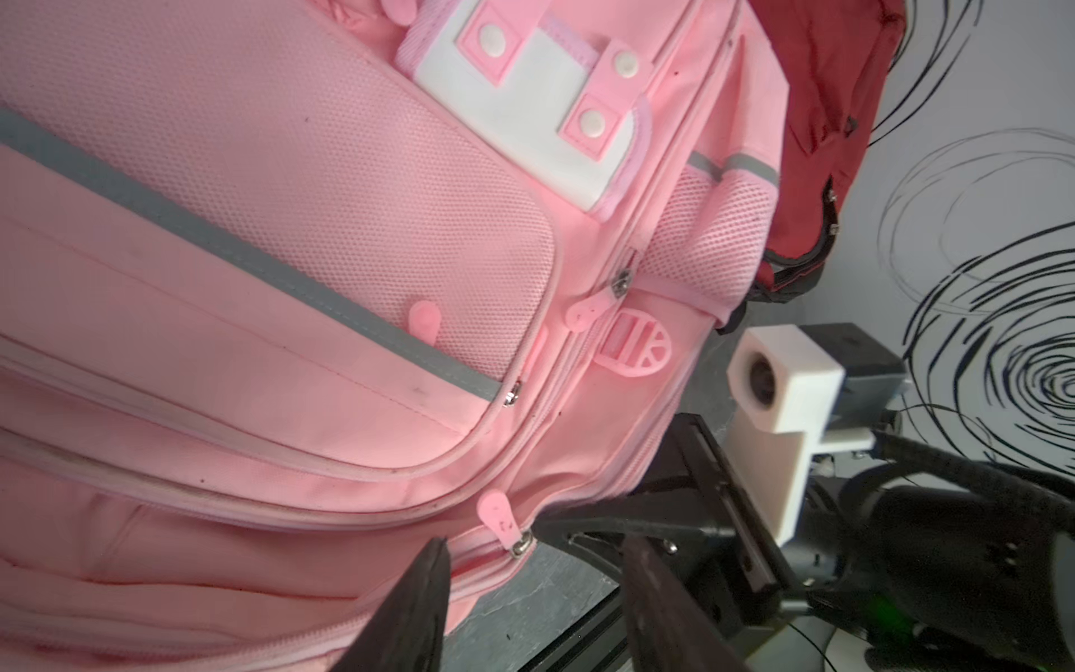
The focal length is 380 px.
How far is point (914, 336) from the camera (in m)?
0.51
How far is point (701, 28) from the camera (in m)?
0.18
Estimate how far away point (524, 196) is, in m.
0.16
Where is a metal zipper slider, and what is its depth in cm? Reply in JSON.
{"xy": [584, 313], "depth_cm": 17.6}
